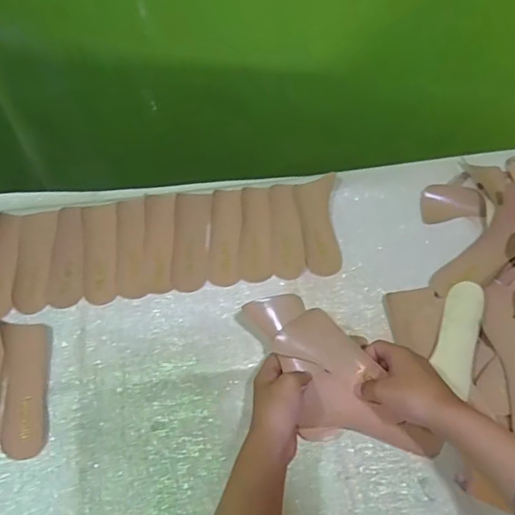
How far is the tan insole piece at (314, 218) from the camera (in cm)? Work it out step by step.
Opposite edges: (315, 179), (323, 276)
Physical size ≈ 12.9 cm
Size in pixels = sqrt((323 - 315)^2 + (276 - 179)^2) = 97 px
Focal length ≈ 510 px
Distance = focal length * physical size / size in pixels = 510 * 12.9 / 97 = 67.8 cm
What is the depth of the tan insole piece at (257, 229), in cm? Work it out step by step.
Opposite edges: (252, 188), (256, 281)
Physical size ≈ 12.4 cm
Size in pixels = sqrt((256 - 252)^2 + (281 - 188)^2) = 93 px
Distance = focal length * physical size / size in pixels = 510 * 12.4 / 93 = 68.0 cm
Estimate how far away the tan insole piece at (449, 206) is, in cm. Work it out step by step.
Opposite edges: (420, 208), (483, 199)
Physical size ≈ 8.7 cm
Size in pixels = sqrt((483 - 420)^2 + (208 - 199)^2) = 64 px
Distance = focal length * physical size / size in pixels = 510 * 8.7 / 64 = 69.3 cm
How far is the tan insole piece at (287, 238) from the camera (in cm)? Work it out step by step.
Opposite edges: (282, 185), (290, 279)
Physical size ≈ 12.6 cm
Size in pixels = sqrt((290 - 282)^2 + (279 - 185)^2) = 94 px
Distance = focal length * physical size / size in pixels = 510 * 12.6 / 94 = 68.4 cm
